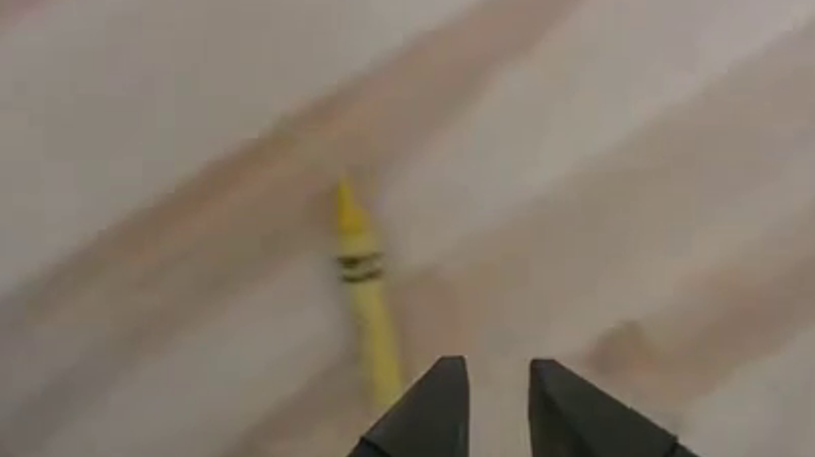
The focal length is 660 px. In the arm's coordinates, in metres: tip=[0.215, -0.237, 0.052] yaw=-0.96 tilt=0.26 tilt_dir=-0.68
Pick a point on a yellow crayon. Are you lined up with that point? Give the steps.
Yellow crayon: pixel (360, 248)
Going straight down, the gripper lands at: (425, 289)
Offset right in the picture: about -0.016 m
Offset up in the picture: about 0.012 m
Picture right, in the arm's axes = (cos(yaw), sin(yaw)) = (cos(-0.96), sin(-0.96)) = (0.574, -0.819)
Picture up, in the arm's axes = (-sin(yaw), cos(yaw)) = (0.819, 0.574)
Move = offset right * picture right + offset up * picture up = -0.016 * (0.574, -0.819) + 0.012 * (0.819, 0.574) = (0.001, 0.020) m
Goal = tip + move = (0.215, -0.237) + (0.001, 0.020) = (0.216, -0.217) m
Length of the move = sqrt(0.001^2 + 0.020^2) = 0.02002 m
Lined up (within 0.02 m)? 0.02002 >= 0.02, so no
